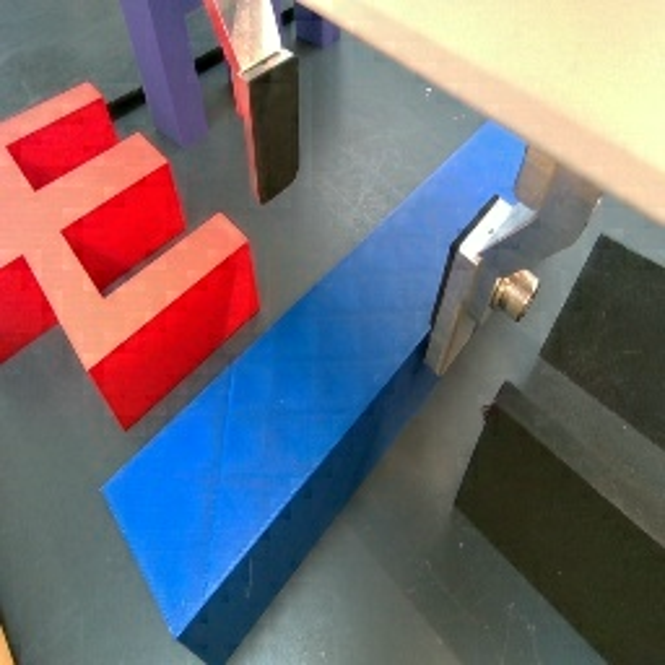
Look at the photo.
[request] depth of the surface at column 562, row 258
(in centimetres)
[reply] About 19.1 cm
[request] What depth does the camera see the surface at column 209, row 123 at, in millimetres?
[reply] About 264 mm
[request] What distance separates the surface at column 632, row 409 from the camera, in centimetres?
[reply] About 13.9 cm
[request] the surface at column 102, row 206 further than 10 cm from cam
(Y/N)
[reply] Y
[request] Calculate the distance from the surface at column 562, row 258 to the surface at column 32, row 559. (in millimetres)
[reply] About 232 mm
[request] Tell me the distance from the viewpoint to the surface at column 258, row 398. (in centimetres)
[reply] About 11.9 cm
